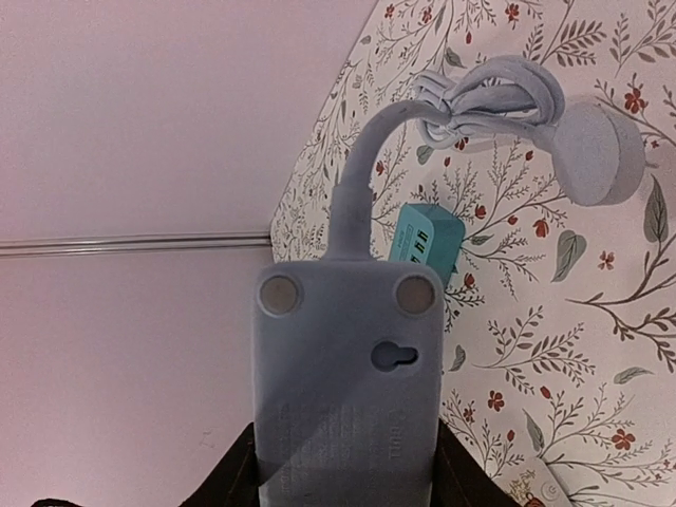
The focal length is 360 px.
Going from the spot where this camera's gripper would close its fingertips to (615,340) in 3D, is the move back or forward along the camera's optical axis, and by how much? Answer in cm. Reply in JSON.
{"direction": "forward", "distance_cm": 5.8}

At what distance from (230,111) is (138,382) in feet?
1.893

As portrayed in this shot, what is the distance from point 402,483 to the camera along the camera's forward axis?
70 mm

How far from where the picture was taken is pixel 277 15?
0.353 m

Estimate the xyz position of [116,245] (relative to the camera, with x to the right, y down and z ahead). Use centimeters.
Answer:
(-52.4, -1.3, 73.9)

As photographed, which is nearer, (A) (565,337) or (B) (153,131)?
(A) (565,337)

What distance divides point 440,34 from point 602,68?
0.161 meters

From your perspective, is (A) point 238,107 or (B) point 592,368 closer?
(B) point 592,368

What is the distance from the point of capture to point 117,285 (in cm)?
71.5

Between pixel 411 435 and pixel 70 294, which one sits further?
pixel 70 294

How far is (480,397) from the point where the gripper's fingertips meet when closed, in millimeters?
199

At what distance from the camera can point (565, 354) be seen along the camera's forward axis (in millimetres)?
182

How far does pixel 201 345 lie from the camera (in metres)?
0.736

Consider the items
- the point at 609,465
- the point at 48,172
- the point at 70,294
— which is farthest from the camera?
the point at 70,294

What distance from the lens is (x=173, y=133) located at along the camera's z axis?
0.500m

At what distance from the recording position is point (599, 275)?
16.2 centimetres

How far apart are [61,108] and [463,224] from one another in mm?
530

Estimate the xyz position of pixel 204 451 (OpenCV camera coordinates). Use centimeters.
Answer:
(-28.4, 42.1, 64.2)

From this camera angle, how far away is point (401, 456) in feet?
0.230

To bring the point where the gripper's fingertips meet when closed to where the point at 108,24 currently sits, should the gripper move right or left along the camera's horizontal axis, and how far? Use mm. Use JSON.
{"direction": "left", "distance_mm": 265}

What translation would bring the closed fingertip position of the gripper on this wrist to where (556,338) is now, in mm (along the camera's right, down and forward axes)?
(131, 1, 96)

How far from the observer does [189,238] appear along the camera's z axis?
31.93 inches

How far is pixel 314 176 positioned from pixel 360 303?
50.8 cm

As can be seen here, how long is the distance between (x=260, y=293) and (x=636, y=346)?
7.39 inches

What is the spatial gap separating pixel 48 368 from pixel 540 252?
2.891ft

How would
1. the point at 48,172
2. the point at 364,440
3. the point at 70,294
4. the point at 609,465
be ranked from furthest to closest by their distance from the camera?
the point at 70,294
the point at 48,172
the point at 609,465
the point at 364,440

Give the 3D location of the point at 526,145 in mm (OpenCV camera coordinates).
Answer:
(120, -68, 204)
